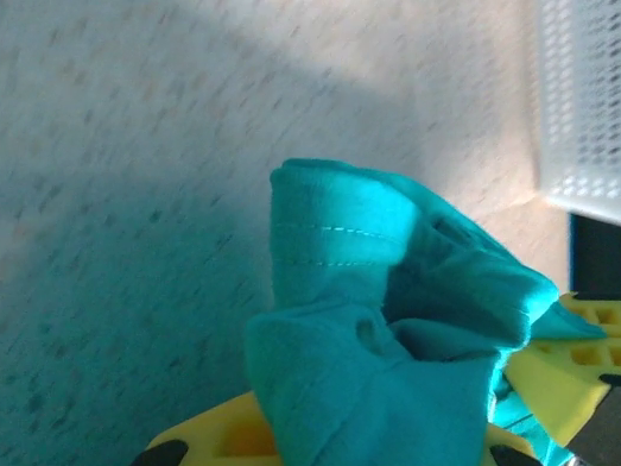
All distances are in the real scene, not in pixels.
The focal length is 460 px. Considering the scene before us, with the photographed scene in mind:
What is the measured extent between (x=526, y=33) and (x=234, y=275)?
0.409m

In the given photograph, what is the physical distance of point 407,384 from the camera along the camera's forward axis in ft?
0.222

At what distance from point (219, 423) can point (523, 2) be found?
0.485 m

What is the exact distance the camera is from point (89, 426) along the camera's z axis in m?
0.143

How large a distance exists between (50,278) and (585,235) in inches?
27.77

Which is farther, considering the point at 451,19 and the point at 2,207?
the point at 451,19

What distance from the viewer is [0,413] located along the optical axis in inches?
4.94

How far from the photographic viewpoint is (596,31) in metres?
0.387

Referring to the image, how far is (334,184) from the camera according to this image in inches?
3.11

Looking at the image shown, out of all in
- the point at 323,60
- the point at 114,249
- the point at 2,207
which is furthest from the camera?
the point at 323,60

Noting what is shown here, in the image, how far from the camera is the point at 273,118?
193 mm

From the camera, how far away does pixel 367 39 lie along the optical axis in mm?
239

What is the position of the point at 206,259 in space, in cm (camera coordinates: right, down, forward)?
(-3.8, 1.0, 17.1)

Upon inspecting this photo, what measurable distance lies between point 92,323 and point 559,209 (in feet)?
1.880

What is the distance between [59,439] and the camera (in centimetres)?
13.6

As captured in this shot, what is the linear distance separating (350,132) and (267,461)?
0.627 ft

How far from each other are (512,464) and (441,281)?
0.048m

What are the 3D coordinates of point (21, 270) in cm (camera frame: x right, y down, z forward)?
(-7.7, 1.0, 12.7)

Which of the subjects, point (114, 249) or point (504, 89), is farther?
point (504, 89)

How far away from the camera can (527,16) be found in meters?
0.435

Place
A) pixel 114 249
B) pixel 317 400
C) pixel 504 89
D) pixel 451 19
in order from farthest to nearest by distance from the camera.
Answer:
pixel 504 89 → pixel 451 19 → pixel 114 249 → pixel 317 400

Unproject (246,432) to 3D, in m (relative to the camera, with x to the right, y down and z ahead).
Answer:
(-0.010, 0.031, 0.073)
